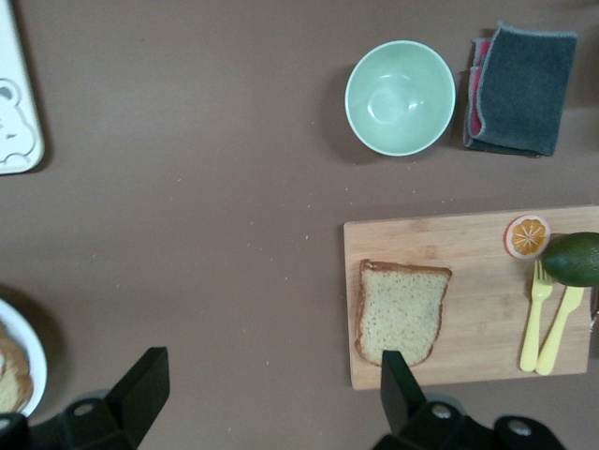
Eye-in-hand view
Query: With the gripper at the image centre, which of its sides is less likely to bump the green bowl at pixel 400,93, left or right?
Result: left
Query: Where should a robot be, left or right of the green bowl at pixel 400,93, to pull it away from the side edge of the picture it's nearest?
Result: left
